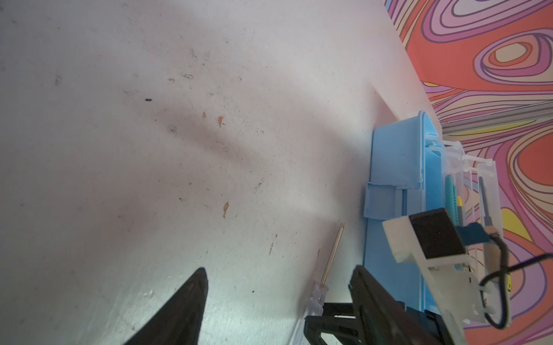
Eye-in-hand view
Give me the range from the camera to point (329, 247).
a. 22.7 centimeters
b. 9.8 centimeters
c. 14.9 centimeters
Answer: a
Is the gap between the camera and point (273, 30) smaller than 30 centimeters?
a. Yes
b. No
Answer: a
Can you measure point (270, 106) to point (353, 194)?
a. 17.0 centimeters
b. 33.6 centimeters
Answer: a
